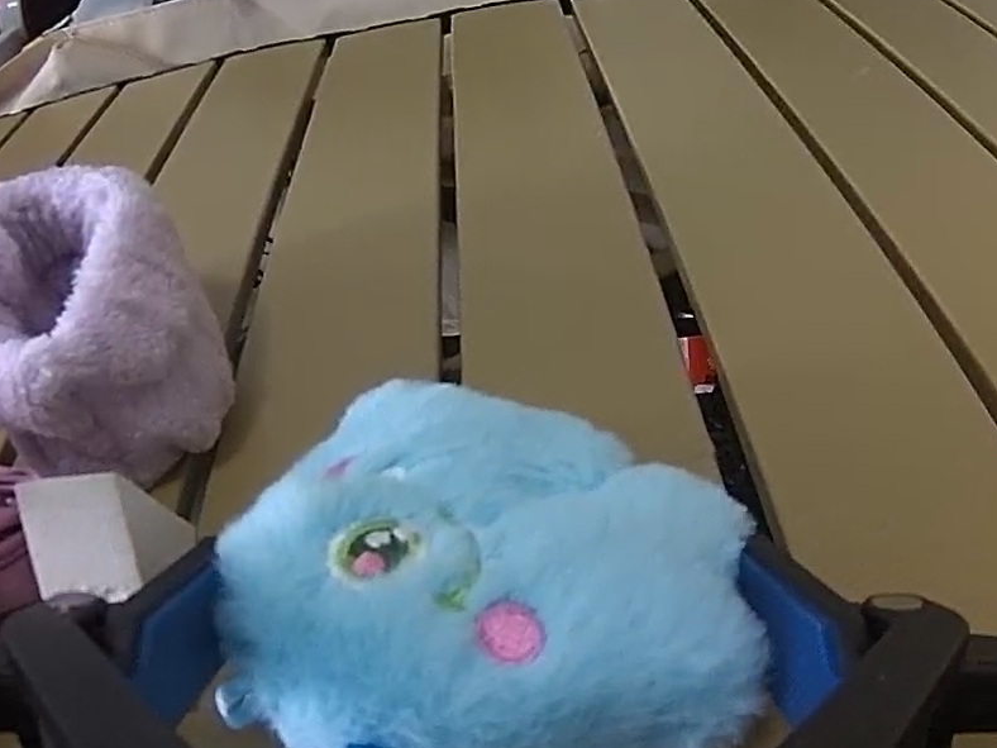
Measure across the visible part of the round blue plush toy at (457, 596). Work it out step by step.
Actual span ≈ 7.0 cm
Endpoints: (222, 593), (748, 601)
Span in the image = √((748 − 222)² + (601 − 593)²) = 526 px
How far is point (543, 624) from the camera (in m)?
0.111
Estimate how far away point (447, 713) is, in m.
0.105
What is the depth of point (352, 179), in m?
0.323
